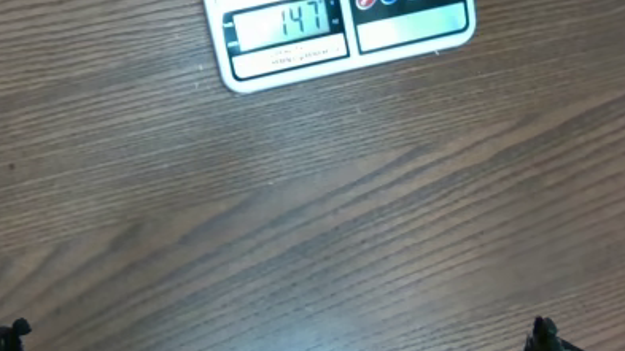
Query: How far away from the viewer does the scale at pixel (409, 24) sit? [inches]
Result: 11.9 inches.
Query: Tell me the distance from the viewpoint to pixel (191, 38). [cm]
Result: 30.0 centimetres.
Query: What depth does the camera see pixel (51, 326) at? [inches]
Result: 11.9 inches.
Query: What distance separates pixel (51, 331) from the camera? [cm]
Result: 30.2 centimetres.
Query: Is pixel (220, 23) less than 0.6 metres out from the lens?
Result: Yes.
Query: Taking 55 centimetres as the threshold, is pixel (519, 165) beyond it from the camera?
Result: No.
